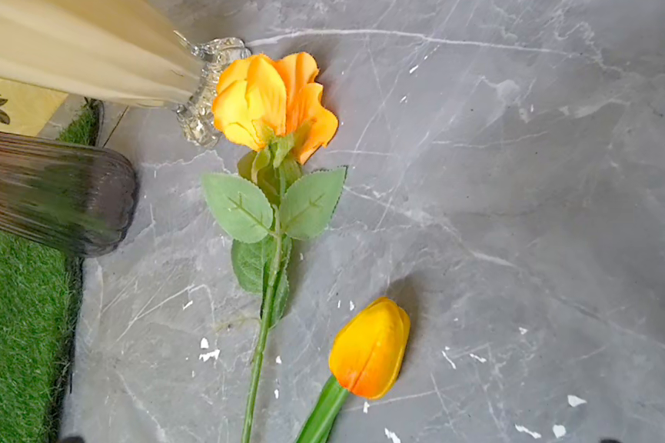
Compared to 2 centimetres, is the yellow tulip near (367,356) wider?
yep

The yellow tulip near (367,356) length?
4.3 centimetres

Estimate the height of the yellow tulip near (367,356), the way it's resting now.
2.9 centimetres

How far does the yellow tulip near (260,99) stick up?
5.0 centimetres

